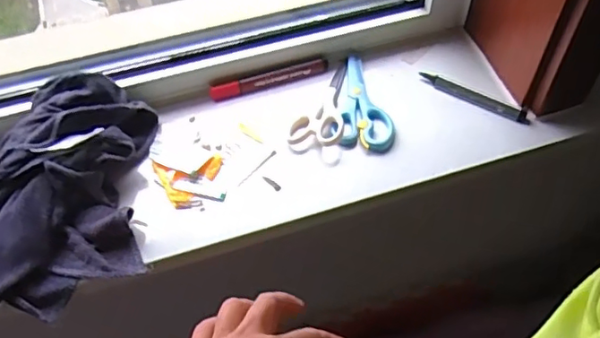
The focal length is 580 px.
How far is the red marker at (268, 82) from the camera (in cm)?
60.7
